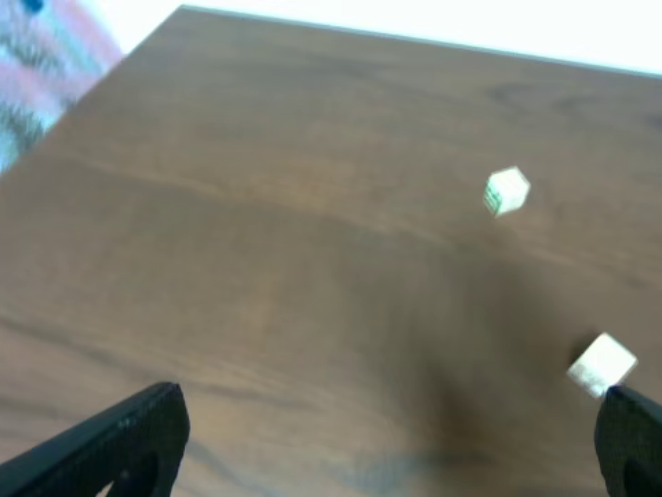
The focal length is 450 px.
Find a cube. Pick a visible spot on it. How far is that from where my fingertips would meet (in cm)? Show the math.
Where the fingertips would meet: at (383, 408), depth ≈ 9.5 cm
Cube: at (505, 193), depth ≈ 44.0 cm
Ahead = object depth - fingertip depth = 44.0 - 9.5 = 34.5 cm
Right of the fingertips ≈ 11.6 cm
Down from the fingertips ≈ -8.8 cm
Distance = √(ahead² + right² + down²) = √(34.5² + 11.6² + (-8.8)²) = 37.4 cm
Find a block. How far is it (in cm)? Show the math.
Pixel: (607, 361)
Edges: (584, 387), (622, 345)
Size in the image = √((622 - 584)² + (387 - 345)²) = 57 px
Real size ≈ 4.5 cm
Distance from the camera = focal length · real size / size in the image = 450 · 4.5 / 57 = 35.5 cm
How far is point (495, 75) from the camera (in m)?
0.591
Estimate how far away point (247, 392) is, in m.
0.359
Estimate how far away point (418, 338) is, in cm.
38.3
